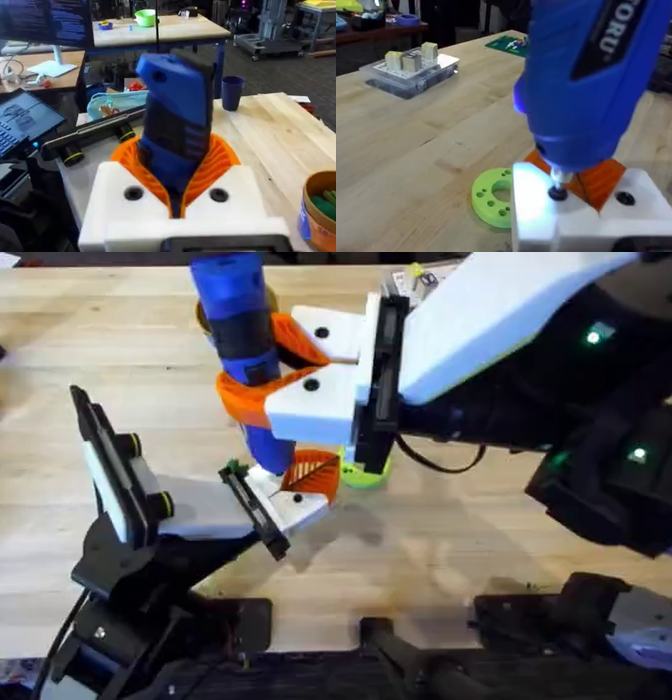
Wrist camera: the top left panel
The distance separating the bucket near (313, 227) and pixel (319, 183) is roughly nine centimetres.
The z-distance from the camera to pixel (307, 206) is forty-four centimetres.
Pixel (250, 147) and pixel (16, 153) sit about sixty-seven centimetres from each other.
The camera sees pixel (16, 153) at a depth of seventy-three centimetres.
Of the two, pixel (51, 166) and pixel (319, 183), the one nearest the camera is pixel (51, 166).
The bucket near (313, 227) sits forty-four centimetres from the camera.
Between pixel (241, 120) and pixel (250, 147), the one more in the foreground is pixel (250, 147).
